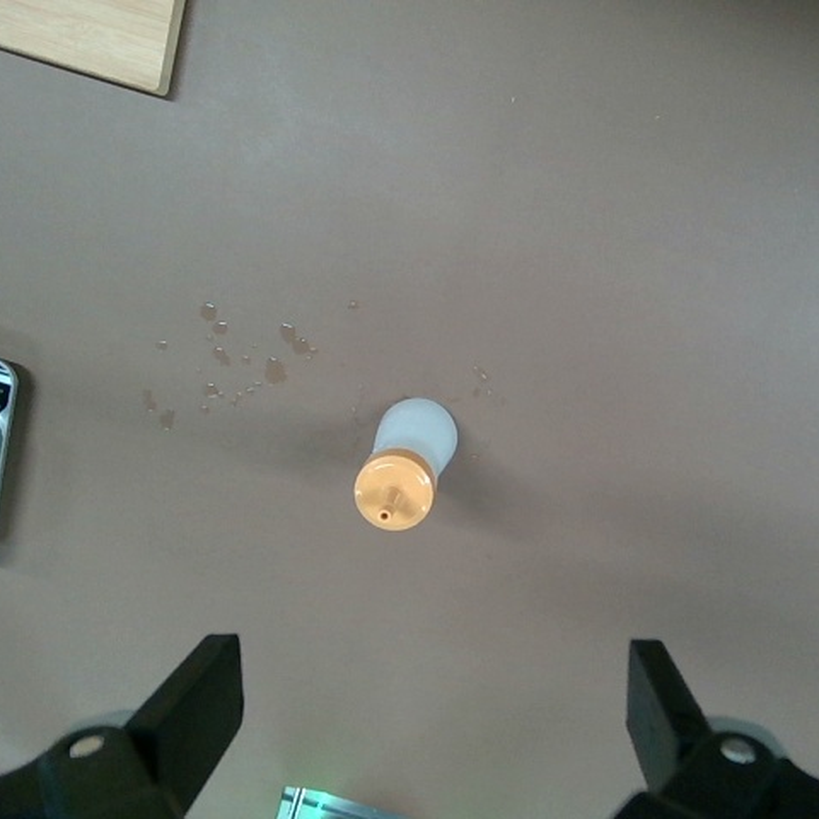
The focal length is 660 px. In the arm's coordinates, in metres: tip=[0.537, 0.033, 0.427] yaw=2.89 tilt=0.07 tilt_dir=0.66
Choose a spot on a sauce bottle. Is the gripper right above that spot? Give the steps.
Sauce bottle: pixel (406, 459)
Spot straight below the gripper: (487, 396)
Offset right in the image ≈ -0.050 m
Offset up in the image ≈ -0.019 m
Image right, in the arm's axes = (cos(yaw), sin(yaw)) = (cos(2.89), sin(2.89)) = (-0.969, 0.249)
Image up, in the arm's axes = (-sin(yaw), cos(yaw)) = (-0.249, -0.969)
Move = offset right × image right + offset up × image up = -0.050 × (-0.969, 0.249) + (-0.019) × (-0.249, -0.969) = (0.053, 0.006) m
New position = tip + move = (0.537, 0.033) + (0.053, 0.006) = (0.590, 0.039) m
Distance to move = √(0.053² + 0.006²) = 0.053 m
Lined up (within 0.02 m)? 0.053 ≥ 0.02, so no
